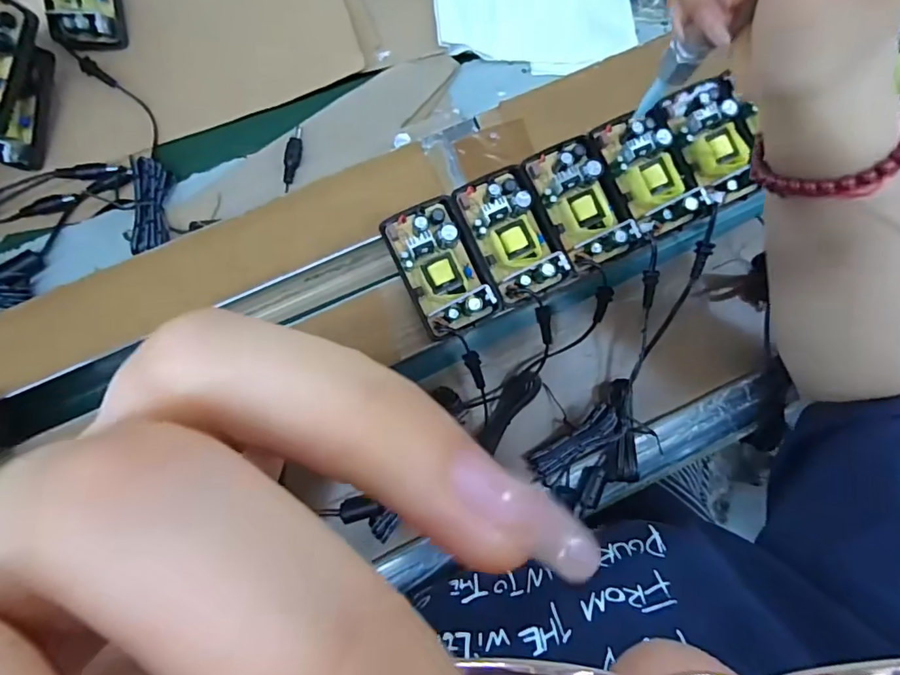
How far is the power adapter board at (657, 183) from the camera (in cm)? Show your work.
Opposite edges: (622, 116), (676, 229)
Physical size: about 8.0 cm
Size in the image = sqrt((676 - 622)^2 + (229 - 116)^2) = 125 px
Focal length: about 520 px
Distance = focal length * physical size / size in the image = 520 * 8.0 / 125 = 33.3 cm
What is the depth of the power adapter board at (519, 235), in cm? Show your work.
Opposite edges: (481, 178), (541, 292)
Physical size: about 8.0 cm
Size in the image = sqrt((541 - 481)^2 + (292 - 178)^2) = 129 px
Distance = focal length * physical size / size in the image = 520 * 8.0 / 129 = 32.2 cm
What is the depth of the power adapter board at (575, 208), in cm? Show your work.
Opposite edges: (550, 147), (612, 259)
Physical size: about 8.0 cm
Size in the image = sqrt((612 - 550)^2 + (259 - 147)^2) = 128 px
Distance = focal length * physical size / size in the image = 520 * 8.0 / 128 = 32.5 cm
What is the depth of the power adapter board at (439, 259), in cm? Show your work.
Opposite edges: (411, 206), (467, 327)
Physical size: about 8.1 cm
Size in the image = sqrt((467 - 411)^2 + (327 - 206)^2) = 133 px
Distance = focal length * physical size / size in the image = 520 * 8.1 / 133 = 31.7 cm
